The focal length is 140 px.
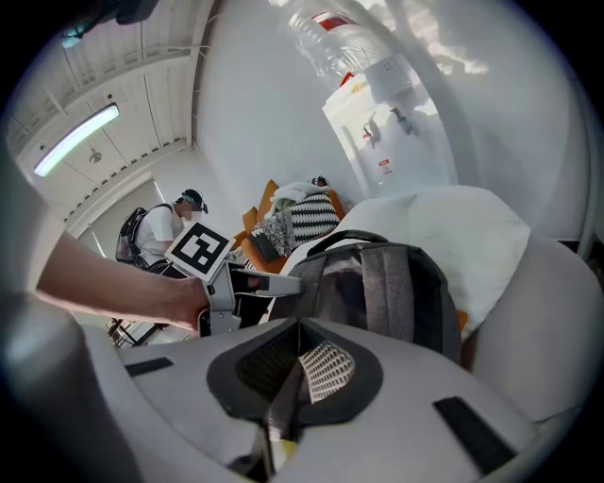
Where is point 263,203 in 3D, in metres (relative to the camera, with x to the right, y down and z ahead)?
(-0.371, -0.407, 1.301)

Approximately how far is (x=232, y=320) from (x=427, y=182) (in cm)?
53.5

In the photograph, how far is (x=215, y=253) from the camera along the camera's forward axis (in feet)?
0.491

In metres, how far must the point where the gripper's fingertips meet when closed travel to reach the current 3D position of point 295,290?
0.110

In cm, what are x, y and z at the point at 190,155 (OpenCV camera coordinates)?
(-219.2, -177.2, 207.1)

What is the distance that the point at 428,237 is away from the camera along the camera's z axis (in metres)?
0.211

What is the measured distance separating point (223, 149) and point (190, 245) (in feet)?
6.941

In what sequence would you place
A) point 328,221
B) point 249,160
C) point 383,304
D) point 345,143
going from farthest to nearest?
point 249,160 > point 328,221 > point 345,143 > point 383,304

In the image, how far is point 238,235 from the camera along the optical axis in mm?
1990

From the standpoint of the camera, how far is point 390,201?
0.298 metres

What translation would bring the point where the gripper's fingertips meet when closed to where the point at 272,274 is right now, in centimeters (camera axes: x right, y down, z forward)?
(-3.6, -1.2, 9.0)

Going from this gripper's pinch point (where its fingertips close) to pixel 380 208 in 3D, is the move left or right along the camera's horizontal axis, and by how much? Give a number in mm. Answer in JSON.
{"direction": "right", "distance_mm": 195}

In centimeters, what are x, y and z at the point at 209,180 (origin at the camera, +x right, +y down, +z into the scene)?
(-176.8, -123.6, 227.5)

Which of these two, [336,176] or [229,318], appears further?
[336,176]

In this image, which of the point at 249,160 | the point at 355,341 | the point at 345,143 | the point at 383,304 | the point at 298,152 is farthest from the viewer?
the point at 249,160

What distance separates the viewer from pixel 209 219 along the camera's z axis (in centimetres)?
229.6

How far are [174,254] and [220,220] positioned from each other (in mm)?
2684

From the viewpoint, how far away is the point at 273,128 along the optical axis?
0.887 meters

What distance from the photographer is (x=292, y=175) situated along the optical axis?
41.80 inches

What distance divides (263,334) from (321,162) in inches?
37.86

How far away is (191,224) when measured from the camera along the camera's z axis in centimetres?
14.8

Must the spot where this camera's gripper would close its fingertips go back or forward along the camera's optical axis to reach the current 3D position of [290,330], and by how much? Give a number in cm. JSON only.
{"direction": "back", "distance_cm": 2.0}

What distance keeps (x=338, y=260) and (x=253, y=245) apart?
47.4 cm

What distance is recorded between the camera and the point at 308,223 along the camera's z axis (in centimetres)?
69.8

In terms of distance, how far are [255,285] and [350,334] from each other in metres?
0.143

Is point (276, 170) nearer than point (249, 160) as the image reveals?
Yes

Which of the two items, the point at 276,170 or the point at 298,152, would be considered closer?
the point at 298,152
